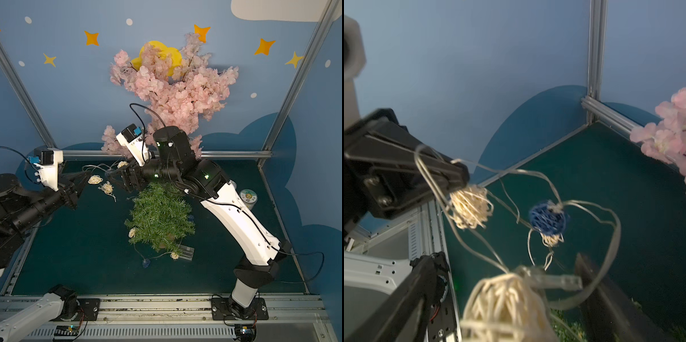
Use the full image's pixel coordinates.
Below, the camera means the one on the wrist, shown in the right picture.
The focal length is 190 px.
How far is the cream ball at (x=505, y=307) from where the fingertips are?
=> 2.1 cm
